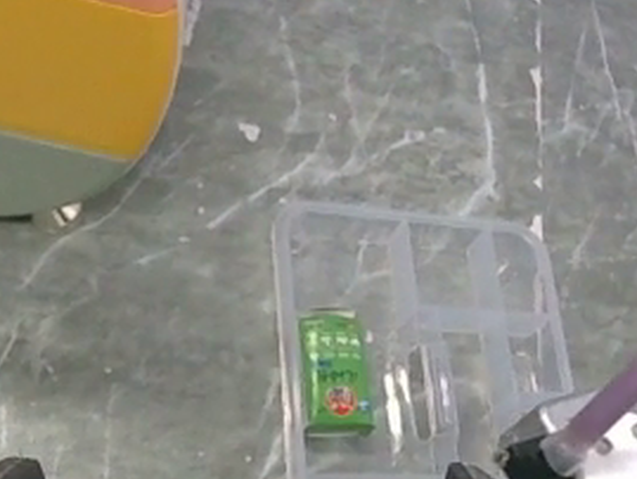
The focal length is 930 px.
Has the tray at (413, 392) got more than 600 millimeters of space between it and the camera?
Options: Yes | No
No
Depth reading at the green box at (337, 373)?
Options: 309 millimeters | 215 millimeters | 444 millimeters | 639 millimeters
444 millimeters
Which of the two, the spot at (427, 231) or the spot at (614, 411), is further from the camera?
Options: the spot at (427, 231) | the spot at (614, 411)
the spot at (427, 231)
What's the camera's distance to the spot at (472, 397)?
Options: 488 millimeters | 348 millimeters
488 millimeters
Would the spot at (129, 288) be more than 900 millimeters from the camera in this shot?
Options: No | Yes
No
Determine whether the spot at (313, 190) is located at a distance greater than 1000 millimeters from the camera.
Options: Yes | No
No
